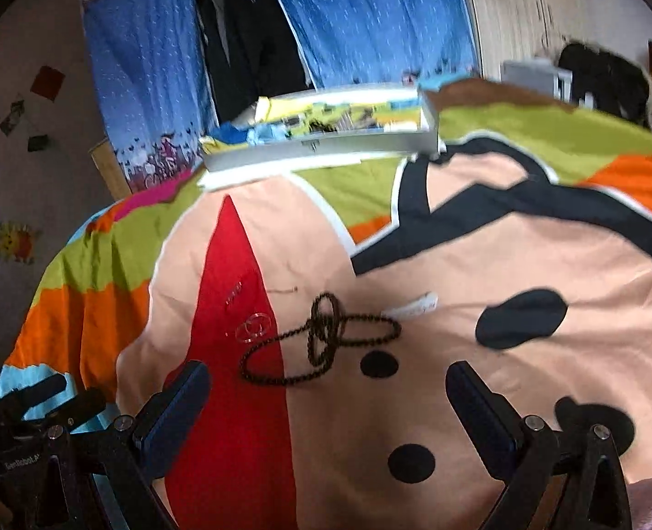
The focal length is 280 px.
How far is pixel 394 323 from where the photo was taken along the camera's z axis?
237 millimetres

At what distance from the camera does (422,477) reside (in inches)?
4.99

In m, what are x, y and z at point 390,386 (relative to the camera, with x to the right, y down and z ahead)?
(0.045, 0.085, 0.181)

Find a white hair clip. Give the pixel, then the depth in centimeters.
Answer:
(413, 305), 25.7 centimeters

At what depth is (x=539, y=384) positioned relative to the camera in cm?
14.9

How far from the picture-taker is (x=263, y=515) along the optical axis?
0.133 meters

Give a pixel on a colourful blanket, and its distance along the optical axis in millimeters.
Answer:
(516, 284), 231 millimeters

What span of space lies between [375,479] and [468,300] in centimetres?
18.3

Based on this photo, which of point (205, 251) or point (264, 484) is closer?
point (264, 484)

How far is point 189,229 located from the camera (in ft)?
1.185

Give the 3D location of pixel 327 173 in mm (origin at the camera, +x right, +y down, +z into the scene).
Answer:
(2, -117, 347)

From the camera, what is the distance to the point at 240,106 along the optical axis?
0.980 metres

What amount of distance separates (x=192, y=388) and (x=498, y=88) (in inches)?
27.07

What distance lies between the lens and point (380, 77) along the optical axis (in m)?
0.885

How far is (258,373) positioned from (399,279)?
165 millimetres

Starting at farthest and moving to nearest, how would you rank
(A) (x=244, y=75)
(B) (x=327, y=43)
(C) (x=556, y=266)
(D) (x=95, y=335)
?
(A) (x=244, y=75)
(B) (x=327, y=43)
(D) (x=95, y=335)
(C) (x=556, y=266)

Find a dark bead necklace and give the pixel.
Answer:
(319, 339)

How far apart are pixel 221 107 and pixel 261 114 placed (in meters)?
0.627

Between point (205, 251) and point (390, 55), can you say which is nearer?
point (205, 251)

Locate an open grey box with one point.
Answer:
[319,146]

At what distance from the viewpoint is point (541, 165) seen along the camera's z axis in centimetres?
29.5
